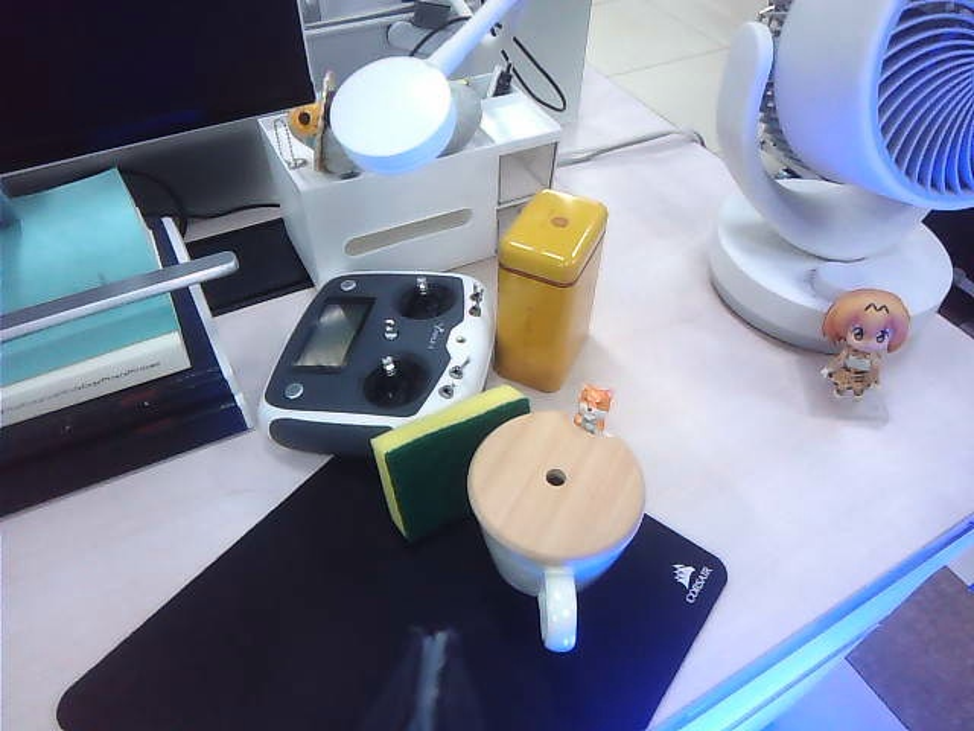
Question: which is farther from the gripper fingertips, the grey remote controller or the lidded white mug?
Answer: The grey remote controller.

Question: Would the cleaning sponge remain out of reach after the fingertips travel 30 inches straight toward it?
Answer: No.

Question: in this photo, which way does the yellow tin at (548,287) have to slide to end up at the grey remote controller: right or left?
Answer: Left.

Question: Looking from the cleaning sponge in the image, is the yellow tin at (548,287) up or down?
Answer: Up.

